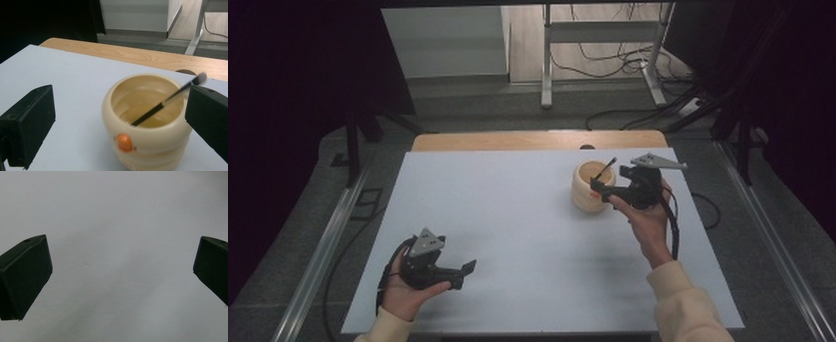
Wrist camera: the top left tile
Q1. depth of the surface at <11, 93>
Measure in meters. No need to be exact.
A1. 0.38 meters from the camera.

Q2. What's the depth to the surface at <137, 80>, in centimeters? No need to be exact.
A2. I'd estimate 21 centimeters.

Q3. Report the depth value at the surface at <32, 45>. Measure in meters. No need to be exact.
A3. It's about 0.56 meters away.

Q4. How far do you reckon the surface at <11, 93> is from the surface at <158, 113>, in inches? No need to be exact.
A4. The distance is about 14 inches.

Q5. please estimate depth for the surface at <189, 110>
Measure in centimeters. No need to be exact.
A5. About 10 centimeters.

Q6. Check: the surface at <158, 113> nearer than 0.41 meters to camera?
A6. Yes.

